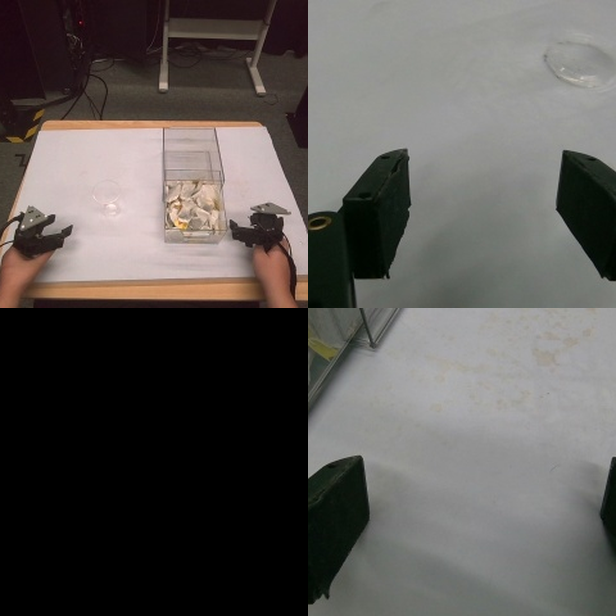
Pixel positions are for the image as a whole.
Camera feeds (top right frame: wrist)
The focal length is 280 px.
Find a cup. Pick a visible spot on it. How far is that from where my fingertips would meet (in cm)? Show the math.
Where the fingertips would meet: pixel (480, 172), depth ≈ 11.4 cm
Cup: pixel (580, 62), depth ≈ 19.0 cm
Forward = object depth - fingertip depth = 19.0 - 11.4 = 7.6 cm
Right of the fingertips ≈ 7.5 cm
Down from the fingertips ≈ -7.1 cm
Straight-line distance = √(forward² + right² + down²) = √(7.6² + 7.5² + (-7.1)²) = 12.8 cm
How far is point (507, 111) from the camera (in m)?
0.166
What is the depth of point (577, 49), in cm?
19.8
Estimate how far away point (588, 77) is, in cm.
18.2
